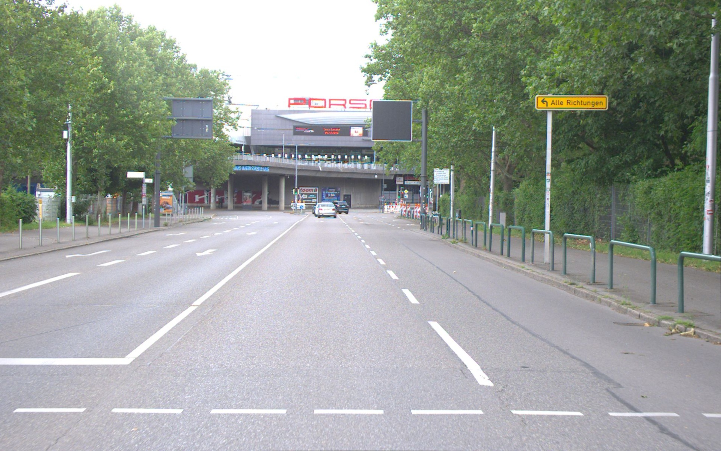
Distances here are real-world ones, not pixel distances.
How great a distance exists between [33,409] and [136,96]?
6064 centimetres

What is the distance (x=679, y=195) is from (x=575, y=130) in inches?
312

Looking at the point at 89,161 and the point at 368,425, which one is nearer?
the point at 368,425

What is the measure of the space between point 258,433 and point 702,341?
8.30 meters

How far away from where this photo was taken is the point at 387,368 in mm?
11868

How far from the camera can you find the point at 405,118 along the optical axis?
76.3 metres

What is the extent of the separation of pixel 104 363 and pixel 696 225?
2463 cm

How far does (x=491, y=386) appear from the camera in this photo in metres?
10.8

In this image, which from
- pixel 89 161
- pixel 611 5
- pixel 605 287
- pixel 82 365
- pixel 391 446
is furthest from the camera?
pixel 89 161

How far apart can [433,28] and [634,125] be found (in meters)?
8.63

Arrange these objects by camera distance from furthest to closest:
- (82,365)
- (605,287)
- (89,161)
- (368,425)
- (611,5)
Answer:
(89,161) → (611,5) → (605,287) → (82,365) → (368,425)

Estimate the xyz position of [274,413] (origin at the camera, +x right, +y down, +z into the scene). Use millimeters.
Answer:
(-601, 1377, 9287)

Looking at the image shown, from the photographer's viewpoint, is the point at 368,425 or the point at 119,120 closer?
the point at 368,425

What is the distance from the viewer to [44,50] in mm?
55914

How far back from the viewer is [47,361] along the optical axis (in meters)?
12.2

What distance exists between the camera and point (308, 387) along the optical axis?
10.6m

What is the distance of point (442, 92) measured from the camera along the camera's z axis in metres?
74.7

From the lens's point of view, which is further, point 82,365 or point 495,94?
point 495,94

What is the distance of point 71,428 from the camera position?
862 cm

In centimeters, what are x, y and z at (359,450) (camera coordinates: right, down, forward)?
(1, 141, 796)

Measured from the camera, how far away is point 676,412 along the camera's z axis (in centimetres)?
960

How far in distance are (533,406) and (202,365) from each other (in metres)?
3.46

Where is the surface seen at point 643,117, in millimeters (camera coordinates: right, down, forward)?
(9603, -3477, 43370)
